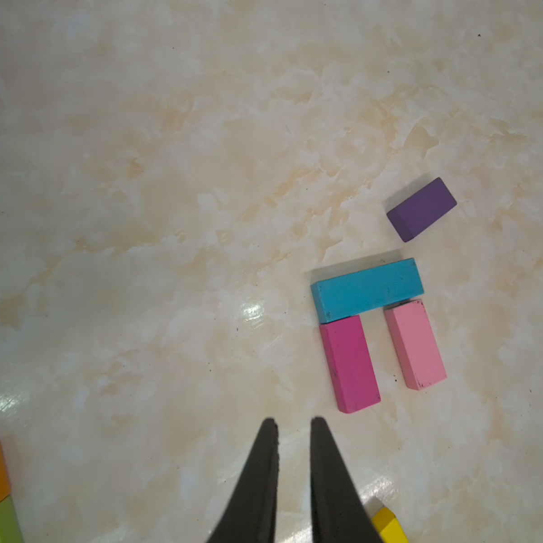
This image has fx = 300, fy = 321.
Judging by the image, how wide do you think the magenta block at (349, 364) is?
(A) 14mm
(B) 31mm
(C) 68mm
(B) 31mm
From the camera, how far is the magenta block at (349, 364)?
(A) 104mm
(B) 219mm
(B) 219mm
